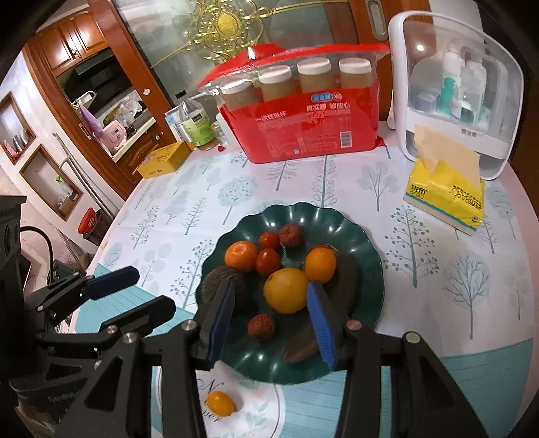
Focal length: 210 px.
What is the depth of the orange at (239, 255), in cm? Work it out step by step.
Actual size ≈ 4.3 cm
Opposite edges: (225, 252), (256, 259)
Apparent size = √((256 − 225)² + (259 − 252)²) = 32 px
Distance from the camera = focal length × actual size ÷ apparent size = 210 × 4.3 ÷ 32 = 28.2 cm
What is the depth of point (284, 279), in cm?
21.1
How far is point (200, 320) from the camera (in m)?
0.083
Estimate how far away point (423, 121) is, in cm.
21.9
